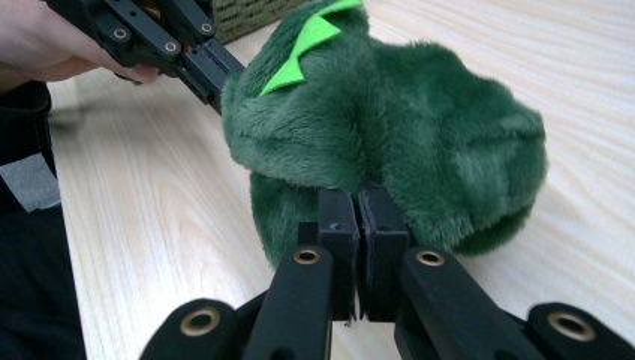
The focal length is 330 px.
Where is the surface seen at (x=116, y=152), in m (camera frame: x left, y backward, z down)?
(0.163, -0.263, -0.022)

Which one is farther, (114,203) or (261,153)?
(114,203)

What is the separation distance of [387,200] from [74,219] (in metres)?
0.231

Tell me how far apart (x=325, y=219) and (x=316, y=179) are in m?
0.018

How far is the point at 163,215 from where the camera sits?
0.212 meters

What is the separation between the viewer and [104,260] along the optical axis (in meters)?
0.198

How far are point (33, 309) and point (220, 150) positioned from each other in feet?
0.646

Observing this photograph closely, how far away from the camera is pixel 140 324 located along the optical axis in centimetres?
16.9

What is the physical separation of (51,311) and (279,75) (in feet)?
0.944

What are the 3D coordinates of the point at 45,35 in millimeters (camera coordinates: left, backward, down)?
(156, -186, -83)

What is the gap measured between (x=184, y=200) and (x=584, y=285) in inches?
8.81

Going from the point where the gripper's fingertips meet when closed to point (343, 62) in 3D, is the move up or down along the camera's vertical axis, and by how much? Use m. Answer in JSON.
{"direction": "up", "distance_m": 0.040}

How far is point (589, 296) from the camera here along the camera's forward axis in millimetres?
143

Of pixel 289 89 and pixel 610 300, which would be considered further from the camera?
pixel 610 300

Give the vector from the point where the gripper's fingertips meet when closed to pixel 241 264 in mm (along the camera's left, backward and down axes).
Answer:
(50, -68, 40)

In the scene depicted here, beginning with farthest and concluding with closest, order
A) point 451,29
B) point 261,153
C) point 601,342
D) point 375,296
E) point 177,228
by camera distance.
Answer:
point 451,29, point 177,228, point 261,153, point 375,296, point 601,342

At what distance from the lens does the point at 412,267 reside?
6.6cm

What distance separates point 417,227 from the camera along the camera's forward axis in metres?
0.090

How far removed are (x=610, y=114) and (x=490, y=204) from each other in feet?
0.535

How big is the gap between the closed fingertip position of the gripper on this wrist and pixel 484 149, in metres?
0.054

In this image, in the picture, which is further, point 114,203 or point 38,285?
point 38,285

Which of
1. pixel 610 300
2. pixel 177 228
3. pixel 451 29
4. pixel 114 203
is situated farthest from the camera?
pixel 451 29

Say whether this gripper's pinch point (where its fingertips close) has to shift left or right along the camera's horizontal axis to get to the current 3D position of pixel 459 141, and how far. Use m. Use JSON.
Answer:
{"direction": "right", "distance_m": 0.042}

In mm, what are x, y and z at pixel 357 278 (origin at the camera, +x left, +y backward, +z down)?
(-10, -81, 25)

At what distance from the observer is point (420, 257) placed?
0.070 metres

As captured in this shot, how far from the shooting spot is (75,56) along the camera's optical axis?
8.15 inches

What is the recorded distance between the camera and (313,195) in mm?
101
